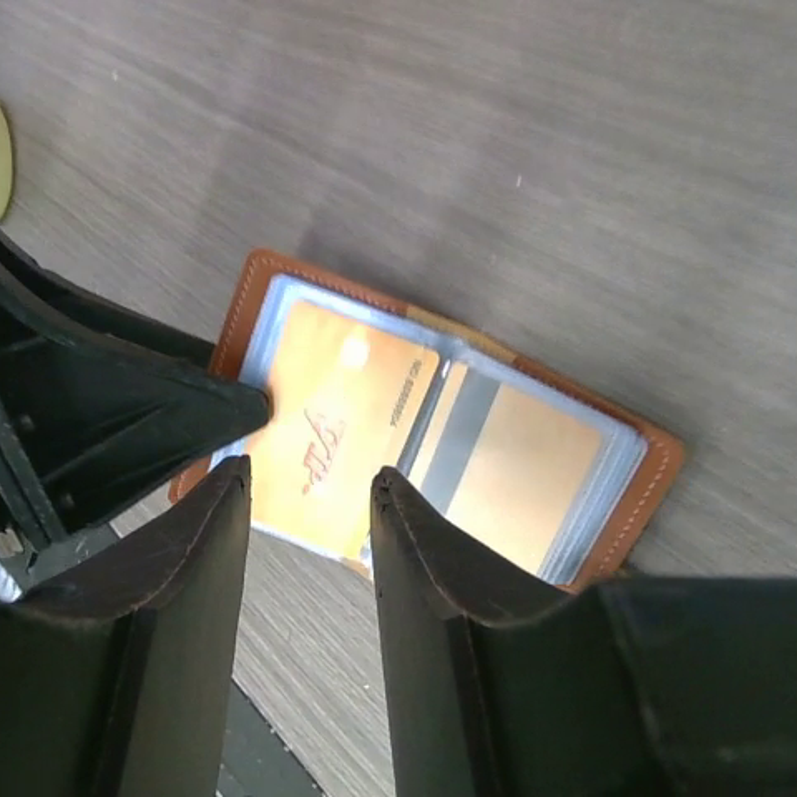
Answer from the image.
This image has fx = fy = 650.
Input: is the tan credit card at column 347, row 382 over 2 cm wide
Output: yes
Input: For the tan credit card at column 347, row 382 and the leather at column 655, row 477, whose distance to the camera is larger?
Output: the tan credit card
Input: Next, the distance between the leather at column 655, row 477 and the tan credit card at column 347, row 382. Roughly is fine.
Output: about 10 cm
